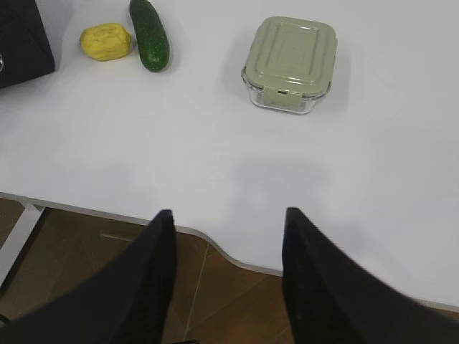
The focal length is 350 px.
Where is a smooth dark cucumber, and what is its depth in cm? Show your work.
Location: (149, 34)
Edges: (136, 38), (165, 31)
Size in pixels = sqrt((165 - 136)^2 + (38 - 31)^2) = 30 px
True size ≈ 4.1 cm
Depth = focal length * true size / size in pixels = 350 * 4.1 / 30 = 47.8 cm
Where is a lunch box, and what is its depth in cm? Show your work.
Location: (290, 64)
Edges: (247, 57), (333, 72)
Size in pixels = sqrt((333 - 247)^2 + (72 - 57)^2) = 87 px
True size ≈ 10.4 cm
Depth = focal length * true size / size in pixels = 350 * 10.4 / 87 = 41.8 cm
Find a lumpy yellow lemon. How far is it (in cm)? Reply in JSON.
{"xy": [106, 41], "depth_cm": 48.3}
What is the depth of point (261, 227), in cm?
36.5
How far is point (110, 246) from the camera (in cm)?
128.5
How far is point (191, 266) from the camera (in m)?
1.248
